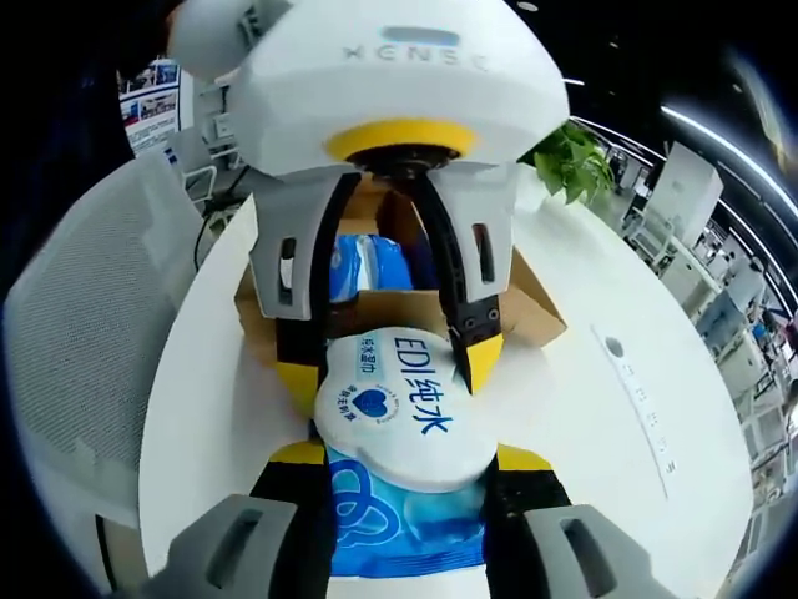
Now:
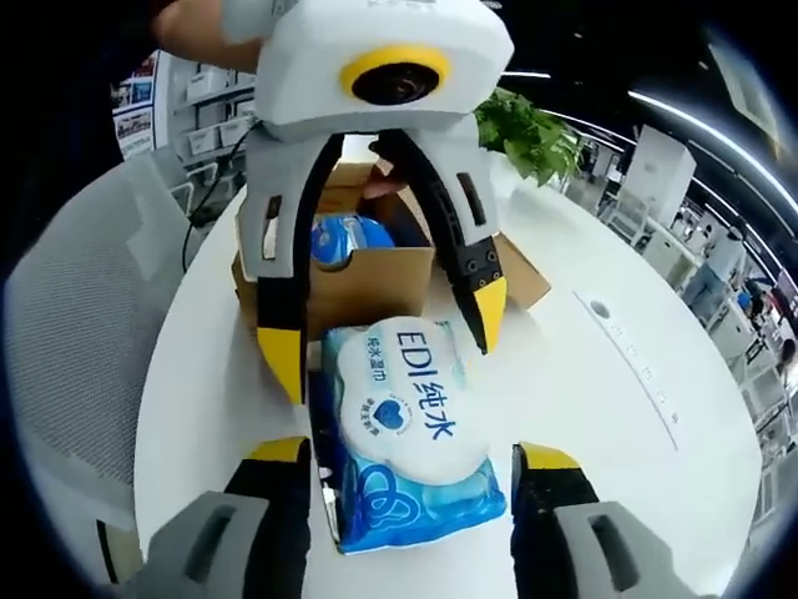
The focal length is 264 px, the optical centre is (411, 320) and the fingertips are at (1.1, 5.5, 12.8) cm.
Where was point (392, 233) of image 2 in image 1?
[408, 256]
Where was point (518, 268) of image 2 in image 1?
[532, 313]
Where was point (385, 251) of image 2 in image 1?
[392, 293]
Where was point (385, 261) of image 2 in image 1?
[391, 300]
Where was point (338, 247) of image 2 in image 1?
[349, 275]
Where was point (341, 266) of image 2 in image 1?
[349, 302]
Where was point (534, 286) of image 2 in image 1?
[549, 327]
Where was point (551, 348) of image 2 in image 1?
[558, 390]
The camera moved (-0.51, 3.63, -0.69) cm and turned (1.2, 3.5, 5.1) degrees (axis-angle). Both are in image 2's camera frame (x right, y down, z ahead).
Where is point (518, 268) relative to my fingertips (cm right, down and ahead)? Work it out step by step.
Same point in image 1: (532, 313)
Lens distortion: small
Without the rotation = (532, 313) rotated by (-1.2, -3.5, -5.1) degrees = (512, 309)
Parallax in y = 309 - 268 = 41 px
Pixels from centre = 309 - 320 = -11 px
Depth = (focal length * move down - pixels from centre * move ahead) / parallax = (264 * 3.63 - (-11) * (-0.69)) / 41 = (958.32 - 7.59) / 41 = 950.73 / 41 = 23.2 cm
Right of the camera ~ 10.1 cm
Down from the camera ~ -4.9 cm
From the fingertips = (right, down, depth) - fingertips = (10.1, -4.9, 23.2) - (1.1, 5.5, 12.8) = (9.0, -10.4, 10.4) cm
Between the fingers? no
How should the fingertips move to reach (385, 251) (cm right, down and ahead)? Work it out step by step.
Same point in image 1: (392, 293)
Lens distortion: small
Without the rotation = (392, 293) rotated by (-1.2, -3.5, -5.1) degrees = (374, 301)
Parallax in y = 301 - 251 = 50 px
Pixels from centre = 301 - 320 = -19 px
Depth = (focal length * move down - pixels from centre * move ahead) / parallax = (264 * 3.63 - (-19) * (-0.69)) / 50 = (958.32 - 13.11) / 50 = 945.21 / 50 = 18.9 cm
Right of the camera ~ -1.9 cm
Down from the camera ~ -5.1 cm
From the fingertips = (right, down, depth) - fingertips = (-1.9, -5.1, 18.9) - (1.1, 5.5, 12.8) = (-3.0, -10.6, 6.1) cm
Between the fingers? no
